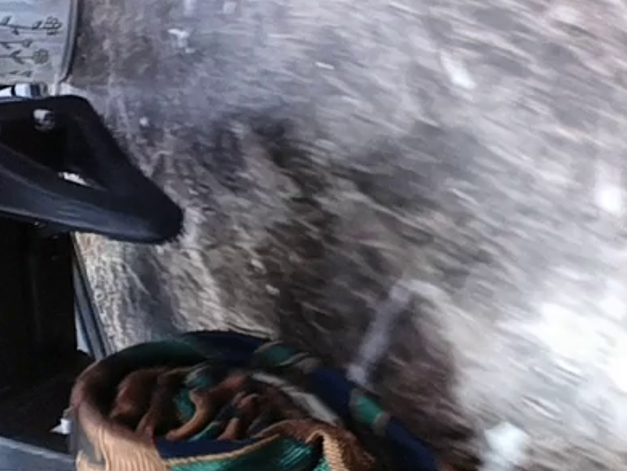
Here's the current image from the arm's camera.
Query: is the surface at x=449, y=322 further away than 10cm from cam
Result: no
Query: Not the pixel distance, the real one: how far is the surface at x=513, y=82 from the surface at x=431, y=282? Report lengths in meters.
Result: The surface at x=431, y=282 lies at a distance from the surface at x=513, y=82 of about 0.034m.
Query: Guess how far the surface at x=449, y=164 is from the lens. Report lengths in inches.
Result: The surface at x=449, y=164 sits 3.2in from the camera.
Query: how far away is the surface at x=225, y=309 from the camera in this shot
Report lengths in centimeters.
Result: The range from the camera to the surface at x=225, y=309 is 15.2cm.
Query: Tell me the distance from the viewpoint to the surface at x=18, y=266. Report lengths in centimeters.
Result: The surface at x=18, y=266 has a depth from the camera of 17.5cm.
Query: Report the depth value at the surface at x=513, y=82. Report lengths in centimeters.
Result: Relative to the camera, the surface at x=513, y=82 sits at a depth of 7.1cm.
